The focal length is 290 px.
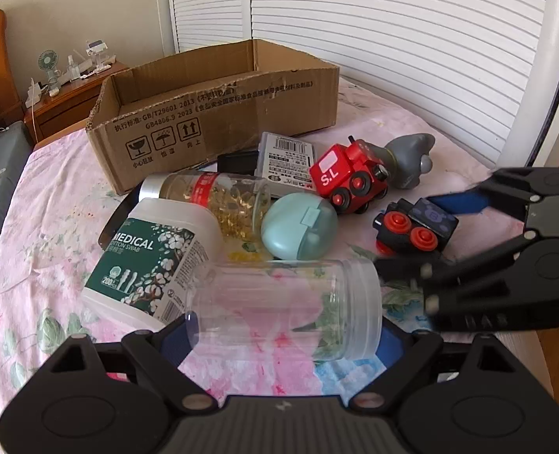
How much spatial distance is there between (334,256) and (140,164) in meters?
0.186

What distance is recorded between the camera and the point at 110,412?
1.83 inches

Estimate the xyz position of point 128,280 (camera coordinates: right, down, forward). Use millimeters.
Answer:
(-81, 28, 139)

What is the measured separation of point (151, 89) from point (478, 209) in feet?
1.509

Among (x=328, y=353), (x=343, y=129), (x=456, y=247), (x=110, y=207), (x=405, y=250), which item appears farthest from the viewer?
(x=343, y=129)

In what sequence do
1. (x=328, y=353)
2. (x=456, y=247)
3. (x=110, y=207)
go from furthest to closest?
1. (x=110, y=207)
2. (x=456, y=247)
3. (x=328, y=353)

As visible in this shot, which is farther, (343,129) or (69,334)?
(343,129)

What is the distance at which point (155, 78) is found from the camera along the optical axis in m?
0.388

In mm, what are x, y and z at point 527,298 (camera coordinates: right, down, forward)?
(99, 27, 83)

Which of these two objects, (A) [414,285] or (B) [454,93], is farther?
(B) [454,93]

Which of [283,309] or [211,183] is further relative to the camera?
[211,183]

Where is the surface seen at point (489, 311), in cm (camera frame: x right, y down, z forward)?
(8.6, 3.3, 9.4)

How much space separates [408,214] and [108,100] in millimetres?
364

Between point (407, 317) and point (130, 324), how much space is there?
0.525 feet

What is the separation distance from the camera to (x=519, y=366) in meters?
0.058

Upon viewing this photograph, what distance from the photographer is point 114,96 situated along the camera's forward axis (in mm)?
354

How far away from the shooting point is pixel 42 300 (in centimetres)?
17.2

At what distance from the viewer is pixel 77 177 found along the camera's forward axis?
283 mm

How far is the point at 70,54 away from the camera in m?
0.928

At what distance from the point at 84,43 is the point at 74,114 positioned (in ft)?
1.589

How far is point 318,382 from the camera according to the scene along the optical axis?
13.8 centimetres

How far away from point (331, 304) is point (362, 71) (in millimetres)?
580

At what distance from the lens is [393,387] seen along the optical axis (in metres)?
0.061
